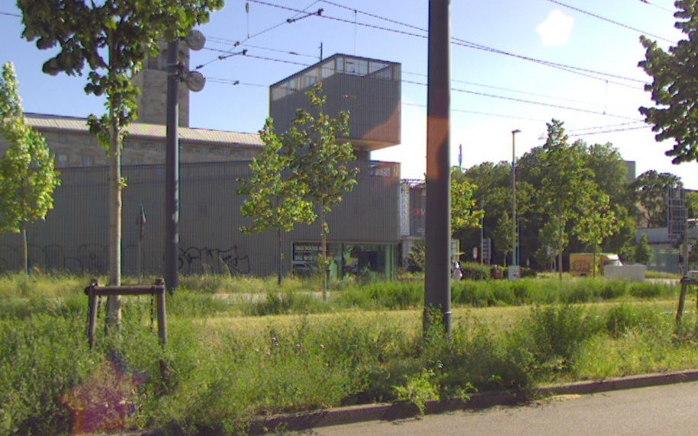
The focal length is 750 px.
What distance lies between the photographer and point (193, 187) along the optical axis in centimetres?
4042

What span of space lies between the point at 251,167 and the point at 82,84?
30.2 meters

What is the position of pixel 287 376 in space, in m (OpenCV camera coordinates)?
(-0.53, 1.27, 6.23)

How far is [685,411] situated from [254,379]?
404cm

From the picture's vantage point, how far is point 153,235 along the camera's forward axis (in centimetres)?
3909

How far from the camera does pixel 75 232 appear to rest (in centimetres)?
3704

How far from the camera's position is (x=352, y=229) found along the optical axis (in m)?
45.7

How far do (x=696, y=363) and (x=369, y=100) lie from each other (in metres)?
38.2

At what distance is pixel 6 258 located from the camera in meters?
35.3

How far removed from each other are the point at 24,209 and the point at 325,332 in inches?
1197

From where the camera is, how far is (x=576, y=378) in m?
8.27

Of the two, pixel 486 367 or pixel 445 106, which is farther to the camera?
pixel 445 106

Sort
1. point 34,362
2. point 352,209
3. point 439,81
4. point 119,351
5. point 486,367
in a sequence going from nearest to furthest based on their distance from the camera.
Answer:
point 34,362, point 119,351, point 486,367, point 439,81, point 352,209

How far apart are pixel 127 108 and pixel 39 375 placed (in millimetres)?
2462

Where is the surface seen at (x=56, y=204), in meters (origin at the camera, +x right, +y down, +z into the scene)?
(-14.68, -0.67, 36.58)

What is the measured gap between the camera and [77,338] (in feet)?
19.7

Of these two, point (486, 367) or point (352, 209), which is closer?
point (486, 367)

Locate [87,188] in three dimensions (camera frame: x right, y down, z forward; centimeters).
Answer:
(-1337, -144, 3739)

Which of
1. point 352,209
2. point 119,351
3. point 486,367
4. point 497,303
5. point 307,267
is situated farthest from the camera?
point 352,209

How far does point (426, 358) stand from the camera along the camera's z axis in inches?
356

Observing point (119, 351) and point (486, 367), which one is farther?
point (486, 367)

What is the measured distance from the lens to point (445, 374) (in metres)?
7.84

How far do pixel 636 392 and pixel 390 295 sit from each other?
38.9 ft
